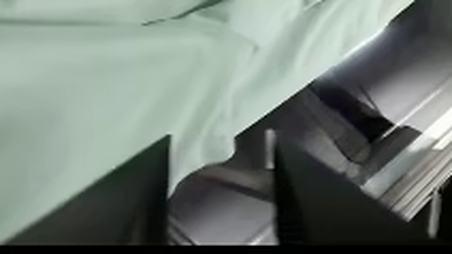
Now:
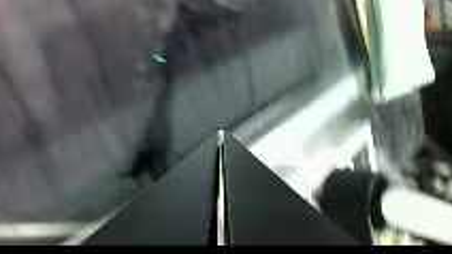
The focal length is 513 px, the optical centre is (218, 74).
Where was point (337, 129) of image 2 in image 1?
out of view
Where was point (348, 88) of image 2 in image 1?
out of view
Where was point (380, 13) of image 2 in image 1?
out of view
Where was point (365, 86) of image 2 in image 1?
out of view
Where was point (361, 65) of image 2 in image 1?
out of view
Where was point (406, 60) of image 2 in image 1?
out of view
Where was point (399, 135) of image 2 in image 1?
out of view
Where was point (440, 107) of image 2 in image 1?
out of view
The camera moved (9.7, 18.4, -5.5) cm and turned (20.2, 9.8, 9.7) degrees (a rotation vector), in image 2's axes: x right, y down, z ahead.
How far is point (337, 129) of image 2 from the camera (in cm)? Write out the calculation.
In image 1: out of view, so can't triangulate
Depth by eye ≈ 82.3 cm
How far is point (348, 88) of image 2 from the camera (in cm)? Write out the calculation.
In image 1: out of view, so can't triangulate
Depth by eye ≈ 85.9 cm
